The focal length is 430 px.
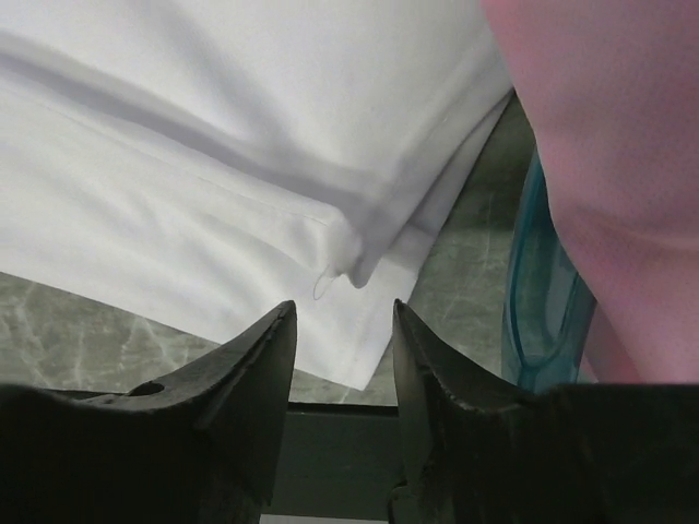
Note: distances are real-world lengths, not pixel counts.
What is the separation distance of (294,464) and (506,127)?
0.809 feet

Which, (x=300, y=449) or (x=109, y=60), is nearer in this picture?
(x=109, y=60)

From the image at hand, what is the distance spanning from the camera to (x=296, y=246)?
8.02 inches

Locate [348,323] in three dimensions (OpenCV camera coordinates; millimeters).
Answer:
(-5, 34, 226)

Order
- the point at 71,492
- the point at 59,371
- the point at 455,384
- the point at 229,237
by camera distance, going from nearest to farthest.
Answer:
the point at 71,492
the point at 455,384
the point at 229,237
the point at 59,371

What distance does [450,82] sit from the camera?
0.162m

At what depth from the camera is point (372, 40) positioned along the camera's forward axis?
0.156m

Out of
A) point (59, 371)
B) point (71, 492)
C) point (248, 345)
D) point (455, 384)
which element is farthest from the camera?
point (59, 371)

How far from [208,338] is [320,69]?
155mm

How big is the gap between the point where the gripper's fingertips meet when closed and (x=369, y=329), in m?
0.081

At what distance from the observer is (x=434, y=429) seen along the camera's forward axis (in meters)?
0.067

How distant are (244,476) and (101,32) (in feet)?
0.541

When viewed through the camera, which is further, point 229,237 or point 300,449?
point 300,449

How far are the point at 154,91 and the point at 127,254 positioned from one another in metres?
0.084

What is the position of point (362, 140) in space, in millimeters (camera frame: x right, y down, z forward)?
(2, -49, 176)

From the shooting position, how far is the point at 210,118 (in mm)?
175

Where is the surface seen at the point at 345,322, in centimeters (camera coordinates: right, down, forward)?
(-0.7, 3.3, 22.6)

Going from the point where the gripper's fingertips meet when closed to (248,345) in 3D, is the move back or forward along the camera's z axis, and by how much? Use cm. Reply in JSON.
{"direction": "back", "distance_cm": 4.7}

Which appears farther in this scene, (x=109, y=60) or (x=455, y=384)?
(x=109, y=60)

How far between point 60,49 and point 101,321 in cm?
14.0

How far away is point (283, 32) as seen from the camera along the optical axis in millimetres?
156

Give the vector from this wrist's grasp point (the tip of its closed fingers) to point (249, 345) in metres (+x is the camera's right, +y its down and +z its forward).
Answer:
(-0.020, 0.002, -0.047)

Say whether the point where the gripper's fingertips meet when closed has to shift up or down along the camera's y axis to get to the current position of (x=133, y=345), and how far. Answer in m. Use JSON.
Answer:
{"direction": "down", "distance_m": 0.031}

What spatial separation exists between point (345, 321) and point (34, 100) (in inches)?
6.59

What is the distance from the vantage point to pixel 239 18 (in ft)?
0.507

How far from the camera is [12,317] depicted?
0.782 ft

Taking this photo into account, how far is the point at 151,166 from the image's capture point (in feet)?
0.613
